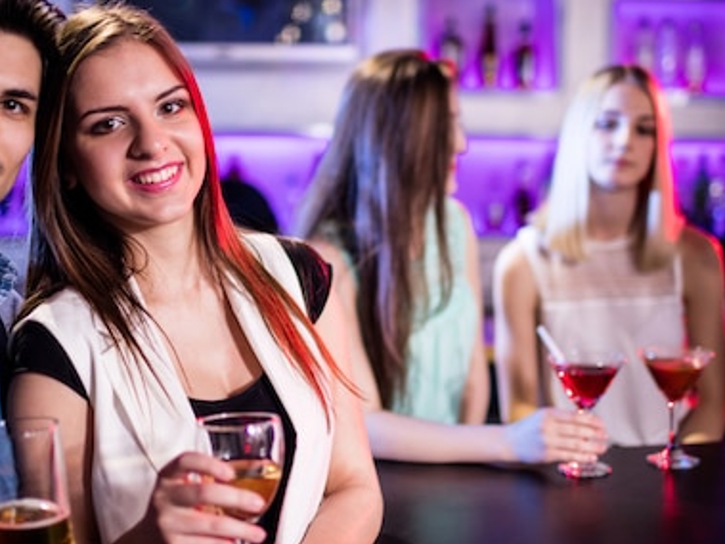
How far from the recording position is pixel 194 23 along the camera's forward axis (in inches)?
167

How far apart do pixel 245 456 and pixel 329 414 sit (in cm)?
46

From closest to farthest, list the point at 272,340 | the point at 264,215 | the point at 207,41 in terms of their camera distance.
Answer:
the point at 272,340, the point at 264,215, the point at 207,41

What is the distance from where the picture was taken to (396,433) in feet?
6.69

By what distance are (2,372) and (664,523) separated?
1.06 meters

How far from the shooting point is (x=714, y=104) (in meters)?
4.53

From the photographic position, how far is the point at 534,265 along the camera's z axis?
2861 millimetres

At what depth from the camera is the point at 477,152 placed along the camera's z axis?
466cm

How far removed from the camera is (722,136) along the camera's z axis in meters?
4.55

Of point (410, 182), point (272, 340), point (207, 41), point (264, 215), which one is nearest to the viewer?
point (272, 340)

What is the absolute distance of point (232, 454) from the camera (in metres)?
1.20

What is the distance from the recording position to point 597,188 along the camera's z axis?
2.92 meters

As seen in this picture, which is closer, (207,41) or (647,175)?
(647,175)

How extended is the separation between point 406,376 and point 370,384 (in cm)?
12

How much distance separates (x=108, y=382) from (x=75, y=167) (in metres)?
0.36

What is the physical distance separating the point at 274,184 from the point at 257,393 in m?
3.01

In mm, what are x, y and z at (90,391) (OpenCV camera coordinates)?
(-405, 178, 1503)

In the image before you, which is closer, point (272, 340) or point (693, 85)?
point (272, 340)

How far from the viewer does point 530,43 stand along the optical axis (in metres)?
4.56

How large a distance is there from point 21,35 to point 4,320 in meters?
0.43

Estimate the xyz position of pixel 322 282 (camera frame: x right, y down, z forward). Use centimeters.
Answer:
(-7, 2, 183)

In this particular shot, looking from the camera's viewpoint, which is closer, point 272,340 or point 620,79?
point 272,340

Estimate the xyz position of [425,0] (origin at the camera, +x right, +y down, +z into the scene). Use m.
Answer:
(0.27, -1.14, 4.32)
